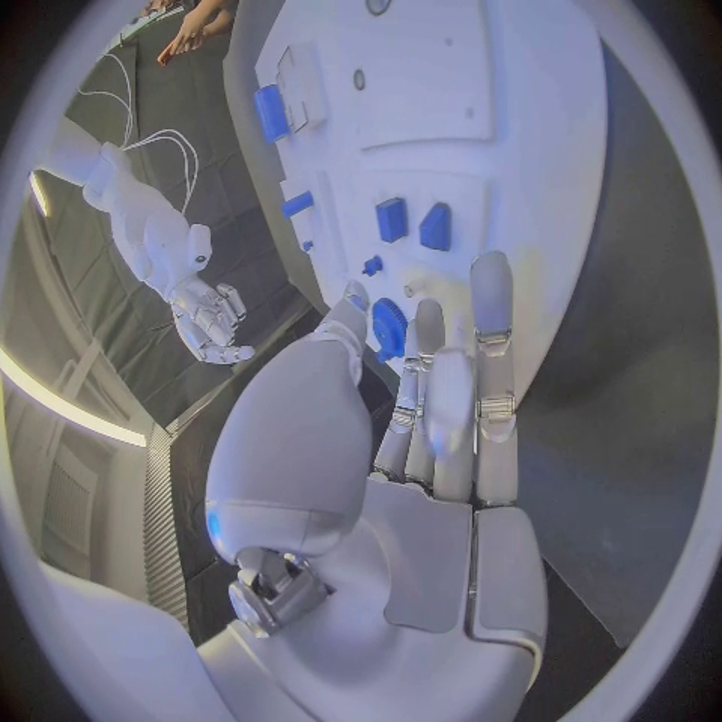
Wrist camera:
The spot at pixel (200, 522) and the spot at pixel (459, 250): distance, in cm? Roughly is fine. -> 121 cm
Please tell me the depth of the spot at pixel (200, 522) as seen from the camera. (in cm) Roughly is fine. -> 68 cm
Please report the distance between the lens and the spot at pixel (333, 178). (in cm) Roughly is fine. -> 18 cm
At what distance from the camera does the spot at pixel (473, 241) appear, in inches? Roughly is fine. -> 4 in
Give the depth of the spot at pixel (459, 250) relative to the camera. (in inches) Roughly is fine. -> 4 in
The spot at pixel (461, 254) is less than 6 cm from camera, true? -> no
